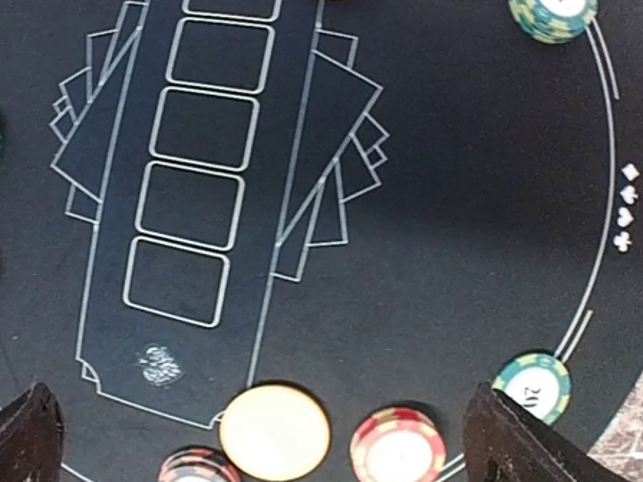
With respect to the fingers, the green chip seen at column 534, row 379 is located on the right.
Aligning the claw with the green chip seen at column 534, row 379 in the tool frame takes 12.1 cm to the right and 7.3 cm down.
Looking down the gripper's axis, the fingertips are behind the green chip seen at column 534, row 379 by 6.5 cm.
